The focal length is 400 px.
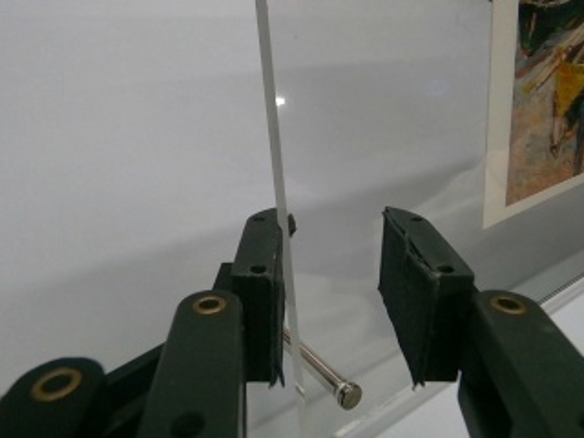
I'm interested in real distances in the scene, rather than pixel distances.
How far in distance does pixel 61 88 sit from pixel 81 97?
14mm

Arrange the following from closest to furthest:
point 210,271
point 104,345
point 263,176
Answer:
1. point 104,345
2. point 210,271
3. point 263,176

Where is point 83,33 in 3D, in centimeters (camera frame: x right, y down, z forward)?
(-14.2, -12.6, 26.8)

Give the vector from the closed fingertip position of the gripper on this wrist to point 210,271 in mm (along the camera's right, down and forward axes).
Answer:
(-45, 15, 60)

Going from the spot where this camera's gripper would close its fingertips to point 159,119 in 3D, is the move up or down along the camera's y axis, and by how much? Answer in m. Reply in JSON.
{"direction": "up", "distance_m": 0.065}

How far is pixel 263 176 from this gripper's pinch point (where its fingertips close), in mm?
113

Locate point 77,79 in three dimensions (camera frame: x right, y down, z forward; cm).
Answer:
(-12.9, -8.4, 23.6)

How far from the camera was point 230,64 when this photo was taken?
28.6cm

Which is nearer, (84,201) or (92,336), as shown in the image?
(92,336)

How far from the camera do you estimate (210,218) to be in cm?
19.2

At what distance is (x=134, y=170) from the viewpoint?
0.658 ft

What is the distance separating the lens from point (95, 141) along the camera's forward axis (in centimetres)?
20.7

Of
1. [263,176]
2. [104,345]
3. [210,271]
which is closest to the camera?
[104,345]

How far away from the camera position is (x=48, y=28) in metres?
0.263

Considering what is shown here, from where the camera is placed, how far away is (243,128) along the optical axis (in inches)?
9.52

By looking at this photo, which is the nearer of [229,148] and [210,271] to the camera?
[210,271]

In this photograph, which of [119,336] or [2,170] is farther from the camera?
[2,170]

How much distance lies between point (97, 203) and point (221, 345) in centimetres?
14.6

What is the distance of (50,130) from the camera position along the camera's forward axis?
205 millimetres

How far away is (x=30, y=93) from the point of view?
21.9cm

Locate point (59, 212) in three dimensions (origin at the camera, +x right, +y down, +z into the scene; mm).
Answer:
(-103, -3, 175)

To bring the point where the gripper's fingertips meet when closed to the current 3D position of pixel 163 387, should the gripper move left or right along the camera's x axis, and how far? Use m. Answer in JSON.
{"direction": "left", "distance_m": 0.028}

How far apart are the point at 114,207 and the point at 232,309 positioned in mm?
134

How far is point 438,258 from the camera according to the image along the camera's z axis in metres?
0.083

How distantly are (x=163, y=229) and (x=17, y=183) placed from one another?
7.0cm

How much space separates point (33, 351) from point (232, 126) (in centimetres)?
15.5
